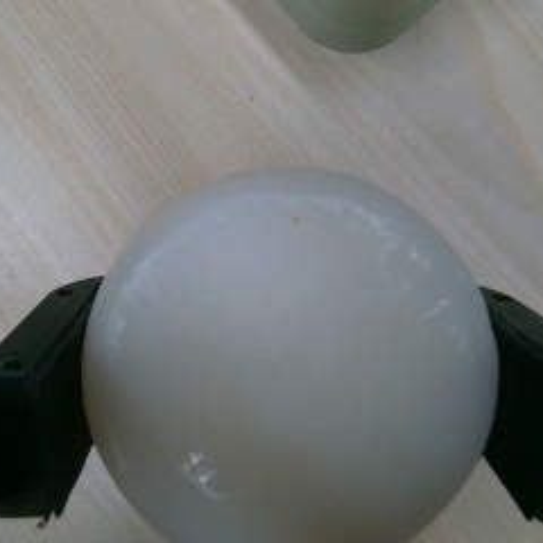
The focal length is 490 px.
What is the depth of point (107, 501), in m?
0.15
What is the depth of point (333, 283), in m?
0.07
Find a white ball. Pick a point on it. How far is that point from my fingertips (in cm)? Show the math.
Where the fingertips would meet: pixel (264, 299), depth ≈ 11.2 cm
White ball: pixel (290, 356), depth ≈ 7.0 cm
Ahead = object depth - fingertip depth = 7.0 - 11.2 = -4.2 cm
Right of the fingertips ≈ 0.0 cm
Down from the fingertips ≈ 0.6 cm
Distance = √(ahead² + right² + down²) = √((-4.2)² + 0.0² + 0.6²) = 4.2 cm
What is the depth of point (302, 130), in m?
0.15
